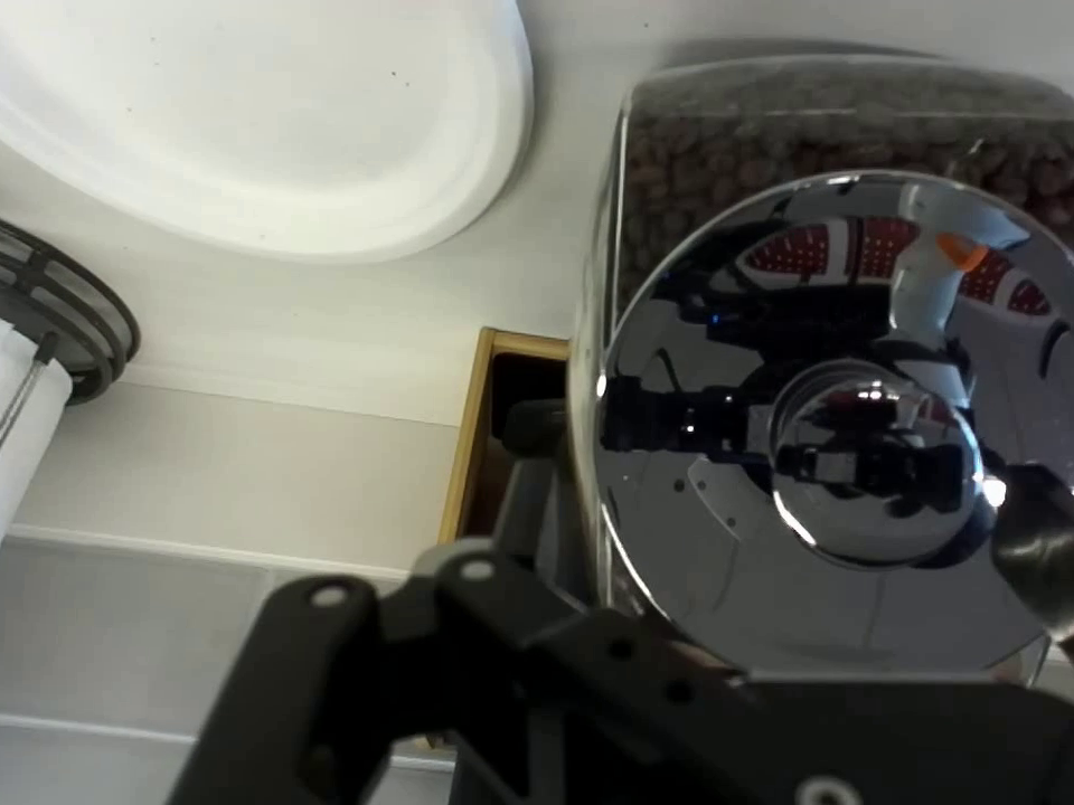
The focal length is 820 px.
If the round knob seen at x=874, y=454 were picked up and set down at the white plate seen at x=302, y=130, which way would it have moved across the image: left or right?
left
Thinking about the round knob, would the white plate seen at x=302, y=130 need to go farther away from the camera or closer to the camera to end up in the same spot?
closer
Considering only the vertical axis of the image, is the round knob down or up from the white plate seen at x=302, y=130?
down
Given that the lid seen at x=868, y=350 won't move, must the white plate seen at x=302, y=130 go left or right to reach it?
right
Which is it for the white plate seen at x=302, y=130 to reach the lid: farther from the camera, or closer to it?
closer
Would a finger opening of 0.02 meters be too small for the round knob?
yep
